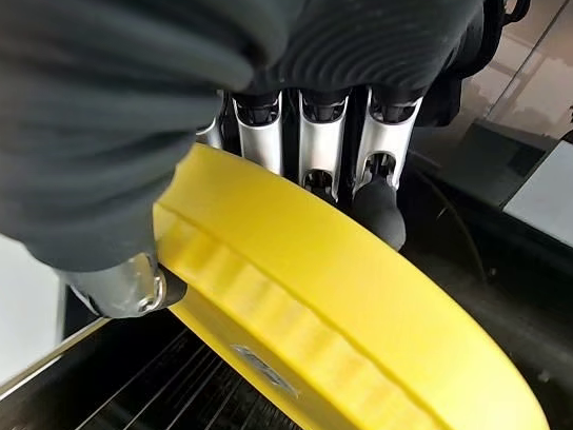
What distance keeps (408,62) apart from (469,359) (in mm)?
75

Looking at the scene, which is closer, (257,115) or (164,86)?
(164,86)

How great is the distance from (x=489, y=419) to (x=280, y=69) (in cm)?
10.0

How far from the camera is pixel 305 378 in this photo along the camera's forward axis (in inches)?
3.17

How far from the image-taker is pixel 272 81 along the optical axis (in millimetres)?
87

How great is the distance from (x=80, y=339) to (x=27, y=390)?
0.033 meters

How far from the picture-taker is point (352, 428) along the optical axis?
0.082m

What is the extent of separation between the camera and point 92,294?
0.086 meters

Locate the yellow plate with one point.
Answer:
[329, 312]

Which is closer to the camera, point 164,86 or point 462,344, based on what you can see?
point 164,86

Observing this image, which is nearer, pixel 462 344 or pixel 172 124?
pixel 172 124

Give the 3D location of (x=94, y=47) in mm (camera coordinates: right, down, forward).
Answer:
(-25, -22, 44)

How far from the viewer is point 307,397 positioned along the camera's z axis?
9.3 cm

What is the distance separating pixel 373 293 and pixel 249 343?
0.036 m

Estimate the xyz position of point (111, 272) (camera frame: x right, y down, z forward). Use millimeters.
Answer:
(-43, 14, 80)

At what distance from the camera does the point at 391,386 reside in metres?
0.077

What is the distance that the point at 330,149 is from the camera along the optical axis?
0.444 feet

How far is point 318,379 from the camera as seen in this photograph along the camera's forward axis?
0.080m
